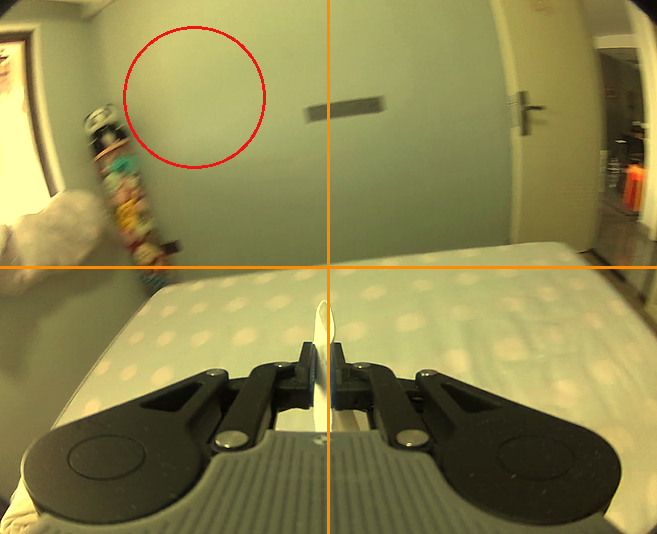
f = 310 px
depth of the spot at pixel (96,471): 37mm
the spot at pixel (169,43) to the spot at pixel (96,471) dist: 1974mm
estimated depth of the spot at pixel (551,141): 1229mm
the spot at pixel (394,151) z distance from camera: 1455mm
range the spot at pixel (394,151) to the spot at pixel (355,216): 409mm
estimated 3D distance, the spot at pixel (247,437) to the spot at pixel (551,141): 1882mm
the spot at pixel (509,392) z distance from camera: 504mm
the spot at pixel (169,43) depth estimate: 1193mm
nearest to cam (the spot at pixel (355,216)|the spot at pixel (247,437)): the spot at pixel (247,437)
